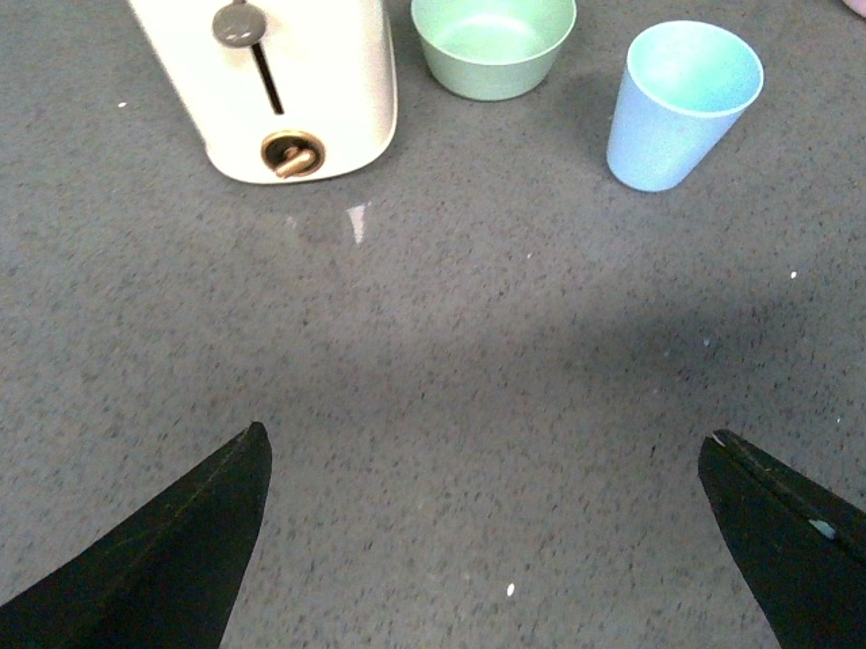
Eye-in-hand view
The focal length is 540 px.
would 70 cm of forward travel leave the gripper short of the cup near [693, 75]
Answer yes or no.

No.

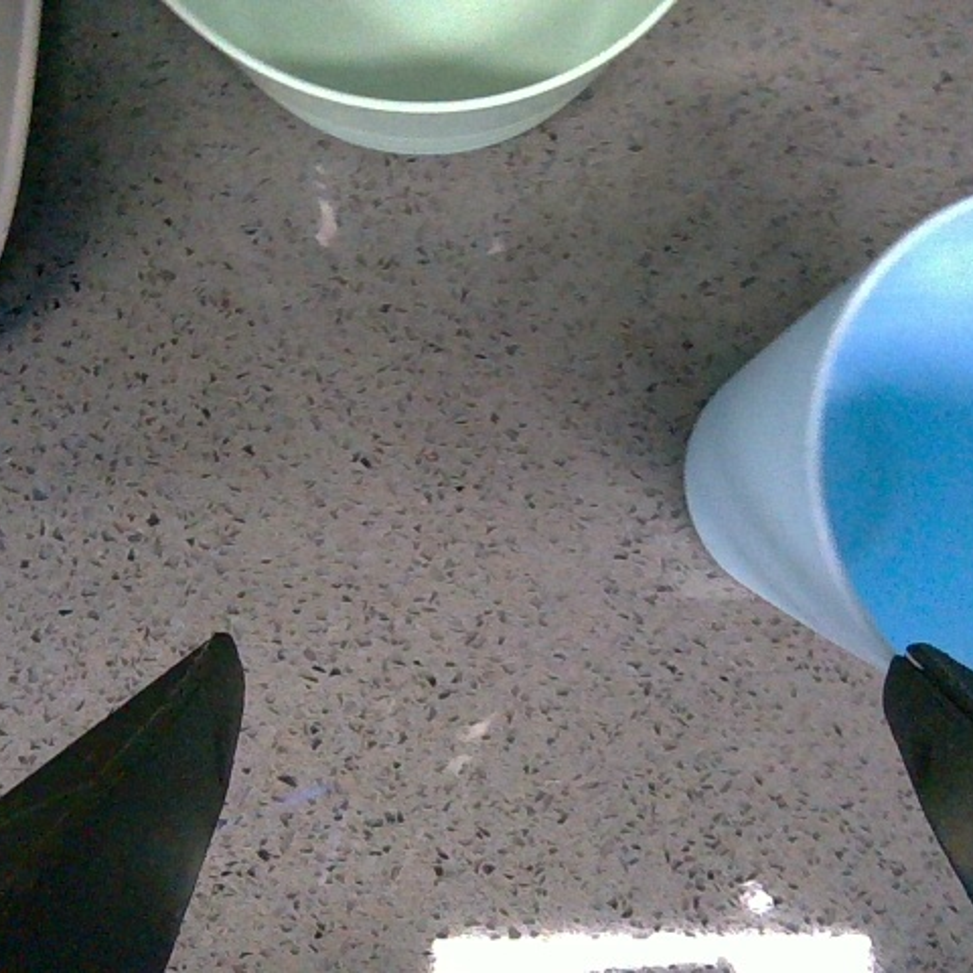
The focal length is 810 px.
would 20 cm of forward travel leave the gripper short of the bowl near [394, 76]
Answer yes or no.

No.

